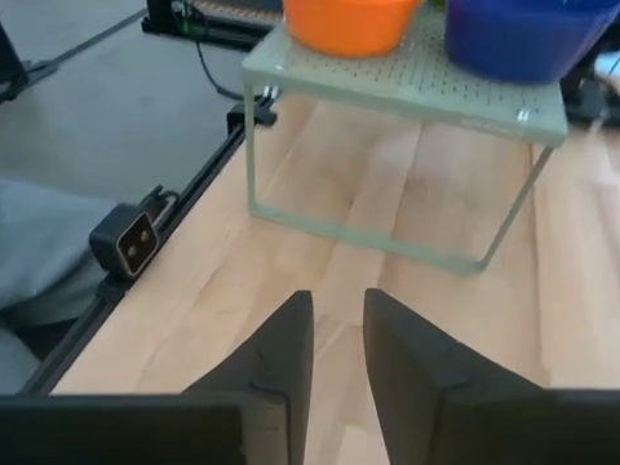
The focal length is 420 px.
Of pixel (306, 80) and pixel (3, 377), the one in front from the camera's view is pixel (306, 80).
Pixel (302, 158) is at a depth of 49.4cm.
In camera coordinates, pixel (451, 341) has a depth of 7.6cm.
